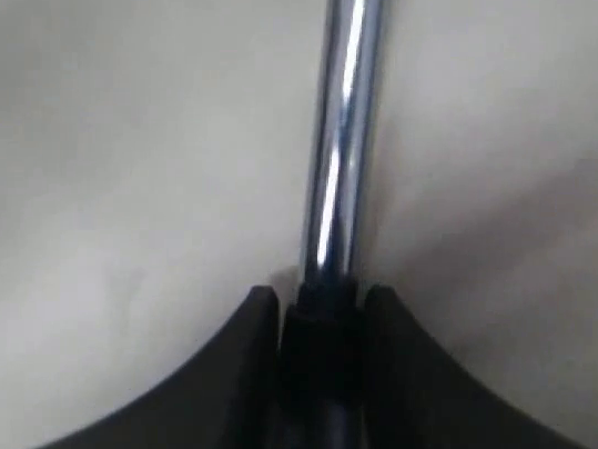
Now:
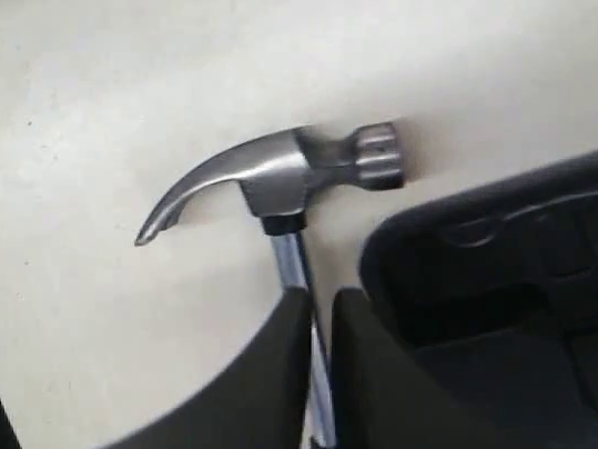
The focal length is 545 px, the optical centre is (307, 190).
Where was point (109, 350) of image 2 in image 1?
out of view
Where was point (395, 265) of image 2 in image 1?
out of view
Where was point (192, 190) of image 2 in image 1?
out of view
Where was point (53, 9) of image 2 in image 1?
out of view
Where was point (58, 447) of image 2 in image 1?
out of view
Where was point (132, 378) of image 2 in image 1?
out of view
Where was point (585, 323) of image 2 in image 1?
out of view
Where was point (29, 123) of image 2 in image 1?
out of view
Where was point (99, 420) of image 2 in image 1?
out of view
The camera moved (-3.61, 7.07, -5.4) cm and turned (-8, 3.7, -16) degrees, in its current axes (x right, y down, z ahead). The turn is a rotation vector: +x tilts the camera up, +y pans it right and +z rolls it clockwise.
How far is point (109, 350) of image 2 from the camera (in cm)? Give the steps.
In image 1: out of view, so can't triangulate
Estimated depth ≈ 22.7 cm
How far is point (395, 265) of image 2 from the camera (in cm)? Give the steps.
In image 1: out of view, so can't triangulate
Estimated depth ≈ 17.9 cm
